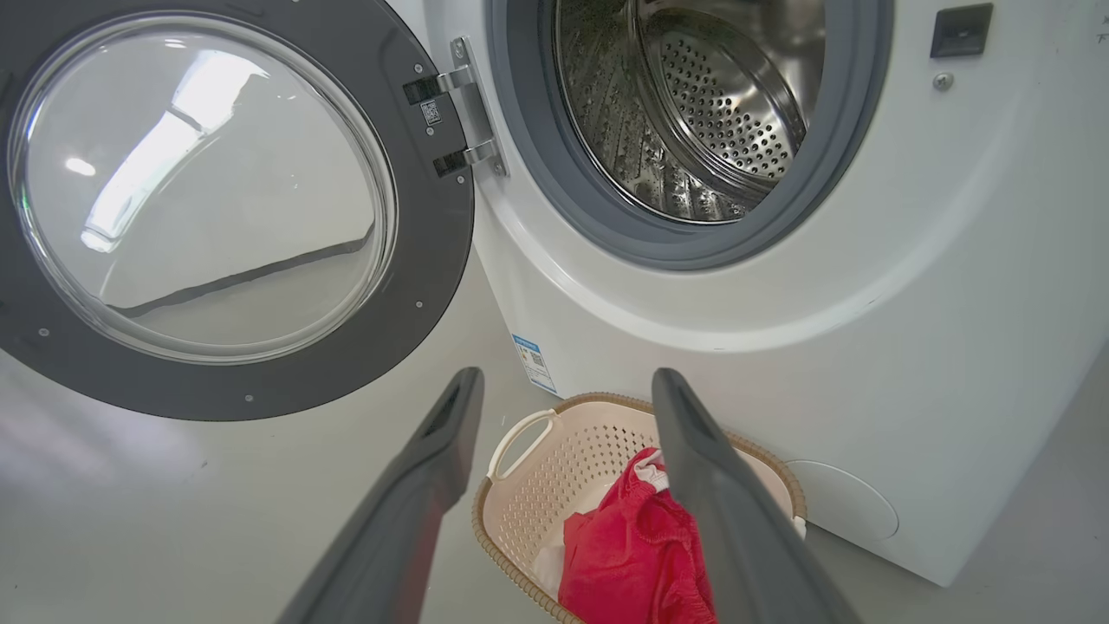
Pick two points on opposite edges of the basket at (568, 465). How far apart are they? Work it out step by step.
True size ≈ 23.1 cm
Endpoints: (516, 584), (601, 393)
Size in the image = √((601 - 516)² + (584 - 393)²) = 209 px
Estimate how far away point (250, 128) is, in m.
0.362
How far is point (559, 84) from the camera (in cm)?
46.4
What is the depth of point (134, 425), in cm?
105.3
